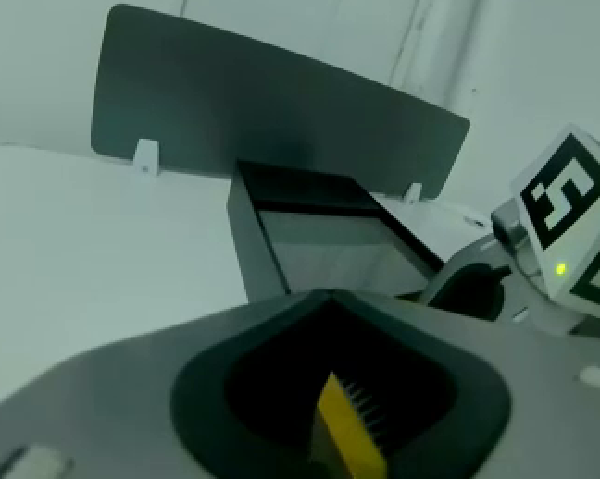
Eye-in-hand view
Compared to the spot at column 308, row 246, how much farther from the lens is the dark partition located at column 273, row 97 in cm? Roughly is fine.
12 centimetres
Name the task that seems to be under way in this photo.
unclear, perhaps handling a yellow item
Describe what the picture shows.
A wrist or gripper camera looks past a grey gripper body with a yellow piece in its dark opening, toward a black open-looking box and a dark panel on a white table, with a black-and-white marker block at the right.
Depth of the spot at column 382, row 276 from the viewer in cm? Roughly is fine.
29 centimetres
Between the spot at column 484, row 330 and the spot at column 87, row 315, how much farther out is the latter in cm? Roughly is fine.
15 centimetres
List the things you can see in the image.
dark panel, white clips, black box, white table, grey gripper, yellow piece, marker block, small yellow-green light
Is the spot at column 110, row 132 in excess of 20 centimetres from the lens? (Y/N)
Y
